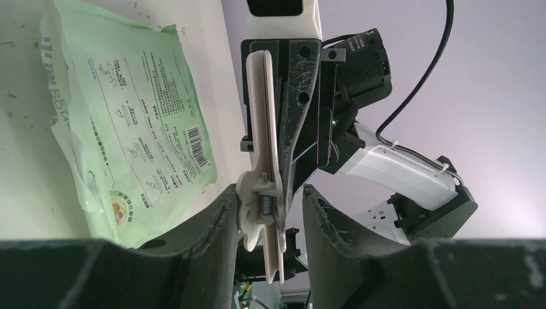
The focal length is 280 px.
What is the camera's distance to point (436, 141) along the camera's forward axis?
0.78m

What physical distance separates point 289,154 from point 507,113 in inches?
32.80

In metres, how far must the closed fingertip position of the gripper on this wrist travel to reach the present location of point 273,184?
0.005

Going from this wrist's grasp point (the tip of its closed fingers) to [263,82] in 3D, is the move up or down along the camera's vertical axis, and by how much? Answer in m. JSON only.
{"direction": "up", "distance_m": 0.052}

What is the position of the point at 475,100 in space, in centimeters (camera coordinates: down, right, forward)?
(-14.9, 54.6, 74.3)

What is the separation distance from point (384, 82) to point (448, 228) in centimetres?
26.8

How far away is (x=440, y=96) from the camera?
76.1cm

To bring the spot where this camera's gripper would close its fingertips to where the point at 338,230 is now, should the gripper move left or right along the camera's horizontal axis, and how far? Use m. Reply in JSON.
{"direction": "right", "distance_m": 0.021}

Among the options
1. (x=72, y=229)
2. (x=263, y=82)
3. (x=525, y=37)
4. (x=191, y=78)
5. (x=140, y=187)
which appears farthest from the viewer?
(x=525, y=37)

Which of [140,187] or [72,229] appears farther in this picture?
[140,187]

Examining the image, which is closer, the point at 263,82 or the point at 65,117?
the point at 263,82

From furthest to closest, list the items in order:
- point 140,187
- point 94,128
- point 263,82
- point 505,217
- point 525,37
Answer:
point 505,217 → point 525,37 → point 140,187 → point 94,128 → point 263,82

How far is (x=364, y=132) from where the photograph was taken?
355 millimetres

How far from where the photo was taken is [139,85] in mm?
338

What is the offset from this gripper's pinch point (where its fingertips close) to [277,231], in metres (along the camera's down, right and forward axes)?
(0.026, 0.003, 0.011)

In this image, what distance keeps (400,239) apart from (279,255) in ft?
1.15

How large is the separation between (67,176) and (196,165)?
18.1 centimetres

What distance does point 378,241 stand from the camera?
0.07 metres

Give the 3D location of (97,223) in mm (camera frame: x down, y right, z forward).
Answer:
(58, -151, 235)

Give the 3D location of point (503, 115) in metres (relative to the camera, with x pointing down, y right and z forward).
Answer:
(-0.108, 0.613, 0.733)

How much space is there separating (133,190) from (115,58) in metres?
0.15

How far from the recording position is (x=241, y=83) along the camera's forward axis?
85.9cm

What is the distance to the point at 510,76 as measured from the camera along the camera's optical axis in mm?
718

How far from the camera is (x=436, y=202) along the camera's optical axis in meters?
0.40

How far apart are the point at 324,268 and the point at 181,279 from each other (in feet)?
0.13

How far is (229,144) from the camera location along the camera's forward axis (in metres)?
0.67

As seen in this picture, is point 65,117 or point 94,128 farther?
point 94,128
